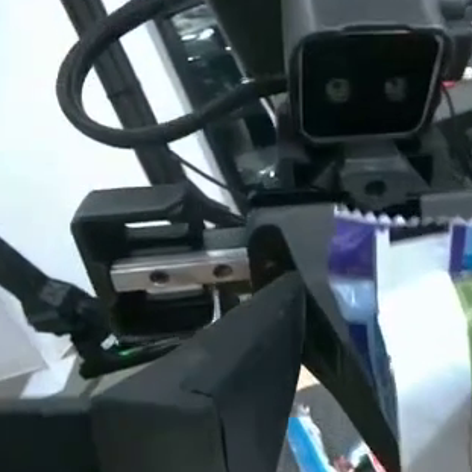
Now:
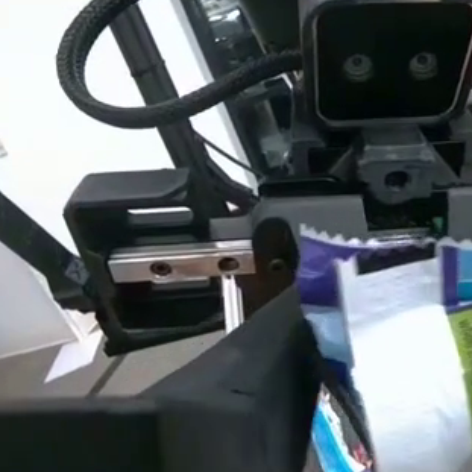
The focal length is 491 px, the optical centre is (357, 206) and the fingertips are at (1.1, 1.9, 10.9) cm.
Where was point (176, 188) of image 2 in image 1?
[175, 202]
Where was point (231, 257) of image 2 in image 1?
[225, 264]
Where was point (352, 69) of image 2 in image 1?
[333, 91]
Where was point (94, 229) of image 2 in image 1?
[98, 242]
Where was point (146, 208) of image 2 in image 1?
[143, 222]
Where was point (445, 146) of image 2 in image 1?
[417, 158]
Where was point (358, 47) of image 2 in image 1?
[338, 73]
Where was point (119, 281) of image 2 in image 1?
[119, 290]
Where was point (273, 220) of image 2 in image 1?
[267, 227]
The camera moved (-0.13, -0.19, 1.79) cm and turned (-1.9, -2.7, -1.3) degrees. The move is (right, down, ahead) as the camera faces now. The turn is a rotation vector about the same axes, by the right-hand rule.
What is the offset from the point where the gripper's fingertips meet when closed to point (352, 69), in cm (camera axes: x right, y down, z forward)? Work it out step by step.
Match in image 1: (333, 91)
Lens distortion: small
Without the rotation = (333, 91) rotated by (1.9, 2.7, 1.3) degrees = (359, 74)
Disparity in x = 359 − 352 = 7 px, too small to triangulate
Depth ≈ 13.3 cm
Right of the camera = (x − centre x) × depth ÷ focal length = (352 − 357) × 13.3 ÷ 491 = -0.1 cm
Down from the camera = (y − centre y) × depth ÷ focal length = (69 − 206) × 13.3 ÷ 491 = -3.7 cm
From the fingertips = (right, down, depth) − fingertips = (-0.1, -3.7, 13.3) − (1.1, 1.9, 10.9) = (-1.2, -5.6, 2.4) cm
Between the fingers? no
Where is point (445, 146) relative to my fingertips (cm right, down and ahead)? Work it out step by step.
Match in image 1: (417, 158)
Lens distortion: small
Without the rotation = (417, 158) rotated by (1.9, 2.7, 1.3) degrees = (442, 143)
Disparity in x = 442 − 445 = -3 px, too small to triangulate
Depth ≈ 15.6 cm
Right of the camera = (x − centre x) × depth ÷ focal length = (445 − 357) × 15.6 ÷ 491 = 2.8 cm
Down from the camera = (y − centre y) × depth ÷ focal length = (146 − 206) × 15.6 ÷ 491 = -1.9 cm
From the fingertips = (right, down, depth) − fingertips = (2.8, -1.9, 15.6) − (1.1, 1.9, 10.9) = (1.7, -3.8, 4.7) cm
Between the fingers? no
